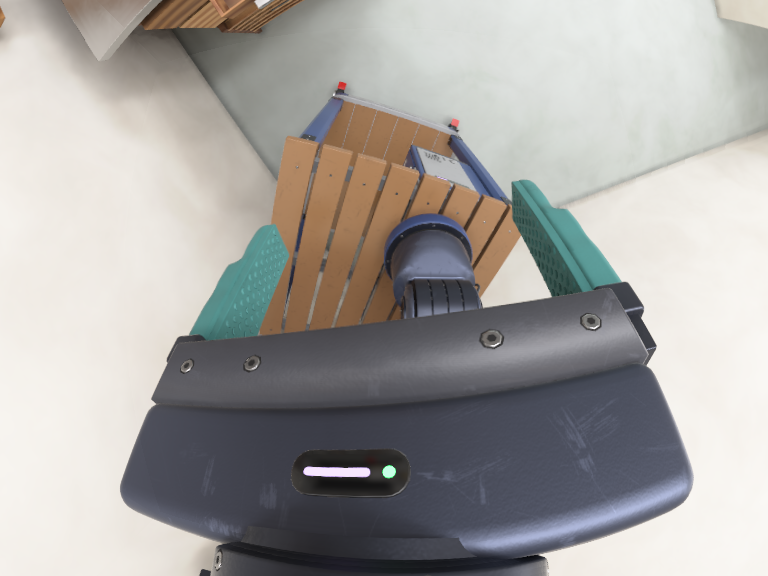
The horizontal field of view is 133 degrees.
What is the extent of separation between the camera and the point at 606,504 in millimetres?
31

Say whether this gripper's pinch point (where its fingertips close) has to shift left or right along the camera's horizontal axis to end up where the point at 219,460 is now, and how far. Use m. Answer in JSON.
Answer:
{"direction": "left", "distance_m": 0.034}

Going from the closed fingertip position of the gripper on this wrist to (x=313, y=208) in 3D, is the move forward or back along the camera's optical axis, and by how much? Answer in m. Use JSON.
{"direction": "forward", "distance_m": 0.529}

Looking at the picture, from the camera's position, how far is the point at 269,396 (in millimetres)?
60

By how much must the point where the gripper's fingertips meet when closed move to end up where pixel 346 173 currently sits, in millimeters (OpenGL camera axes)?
(-79, 196, -481)

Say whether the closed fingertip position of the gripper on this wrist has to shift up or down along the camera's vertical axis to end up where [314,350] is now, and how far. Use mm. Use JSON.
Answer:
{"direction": "down", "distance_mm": 45}

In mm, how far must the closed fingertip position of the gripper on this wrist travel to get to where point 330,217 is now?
571

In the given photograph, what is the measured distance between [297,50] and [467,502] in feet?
4.905

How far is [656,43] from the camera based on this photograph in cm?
91.5

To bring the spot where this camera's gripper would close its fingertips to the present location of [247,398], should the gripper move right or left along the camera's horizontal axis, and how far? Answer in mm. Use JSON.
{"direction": "left", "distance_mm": 32}

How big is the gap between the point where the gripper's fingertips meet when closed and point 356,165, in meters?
0.516

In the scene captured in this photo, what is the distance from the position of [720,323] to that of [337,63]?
180.1cm

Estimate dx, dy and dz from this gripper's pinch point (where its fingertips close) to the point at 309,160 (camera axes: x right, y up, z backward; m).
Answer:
(-0.150, 0.218, -0.458)

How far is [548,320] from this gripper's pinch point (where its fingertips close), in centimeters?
10.2

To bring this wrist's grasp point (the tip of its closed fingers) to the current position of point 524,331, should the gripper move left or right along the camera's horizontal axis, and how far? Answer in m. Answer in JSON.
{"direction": "right", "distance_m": 0.023}

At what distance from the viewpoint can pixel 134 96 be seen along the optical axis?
28.26 inches

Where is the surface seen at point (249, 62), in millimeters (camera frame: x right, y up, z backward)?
(-570, 955, -1095)

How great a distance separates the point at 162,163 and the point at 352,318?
0.759 m

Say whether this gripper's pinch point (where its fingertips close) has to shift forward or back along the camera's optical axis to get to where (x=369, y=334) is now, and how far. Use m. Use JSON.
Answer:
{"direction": "back", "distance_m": 0.082}

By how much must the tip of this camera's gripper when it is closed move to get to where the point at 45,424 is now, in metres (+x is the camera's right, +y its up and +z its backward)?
(-0.594, -0.270, -0.173)
